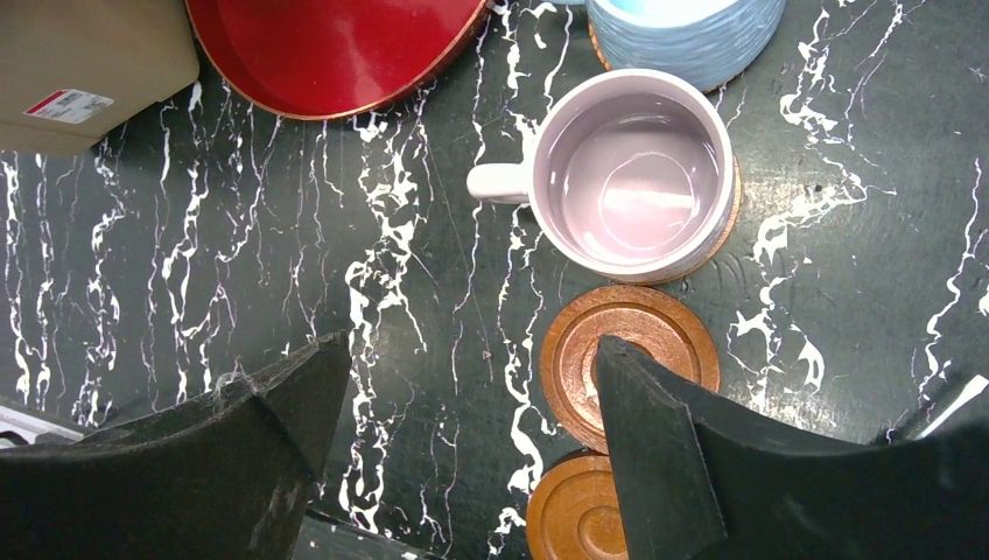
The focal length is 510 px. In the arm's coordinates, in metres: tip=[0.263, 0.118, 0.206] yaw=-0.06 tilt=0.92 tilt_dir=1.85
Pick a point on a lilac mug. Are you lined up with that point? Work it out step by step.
Lilac mug: pixel (623, 181)
Spot straight below the gripper: (595, 305)
Error right in the image ≈ 0.017 m
Error up in the image ≈ 0.077 m
Image right, in the arm's axes = (cos(yaw), sin(yaw)) = (cos(-0.06), sin(-0.06)) = (0.998, -0.060)
Image up, in the arm's axes = (-sin(yaw), cos(yaw)) = (0.060, 0.998)
Move = error right × image right + error up × image up = 0.017 × (0.998, -0.060) + 0.077 × (0.060, 0.998) = (0.022, 0.076) m
Target = tip + move = (0.263, 0.118) + (0.022, 0.076) = (0.285, 0.194) m
Distance to move = √(0.022² + 0.076²) = 0.079 m
Lined up (within 0.02 m)? 0.079 ≥ 0.02, so no
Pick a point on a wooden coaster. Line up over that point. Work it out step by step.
Wooden coaster: pixel (630, 312)
Spot straight below the gripper: (595, 305)
Error right in the image ≈ 0.021 m
Error up in the image ≈ -0.003 m
Image right, in the arm's axes = (cos(yaw), sin(yaw)) = (cos(-0.06), sin(-0.06)) = (0.998, -0.060)
Image up, in the arm's axes = (-sin(yaw), cos(yaw)) = (0.060, 0.998)
Move = error right × image right + error up × image up = 0.021 × (0.998, -0.060) + (-0.003) × (0.060, 0.998) = (0.021, -0.004) m
Target = tip + move = (0.263, 0.118) + (0.021, -0.004) = (0.284, 0.114) m
Distance to move = √(0.021² + (-0.004)²) = 0.021 m
Lined up before the move (within 0.02 m)? 0.021 ≥ 0.02, so no
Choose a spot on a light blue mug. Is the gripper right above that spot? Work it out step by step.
Light blue mug: pixel (695, 40)
Spot straight below the gripper: (595, 305)
Error right in the image ≈ 0.061 m
Error up in the image ≈ 0.126 m
Image right, in the arm's axes = (cos(yaw), sin(yaw)) = (cos(-0.06), sin(-0.06)) = (0.998, -0.060)
Image up, in the arm's axes = (-sin(yaw), cos(yaw)) = (0.060, 0.998)
Move = error right × image right + error up × image up = 0.061 × (0.998, -0.060) + 0.126 × (0.060, 0.998) = (0.068, 0.122) m
Target = tip + move = (0.263, 0.118) + (0.068, 0.122) = (0.331, 0.240) m
Distance to move = √(0.068² + 0.122²) = 0.140 m
Lined up (within 0.02 m)? 0.140 ≥ 0.02, so no
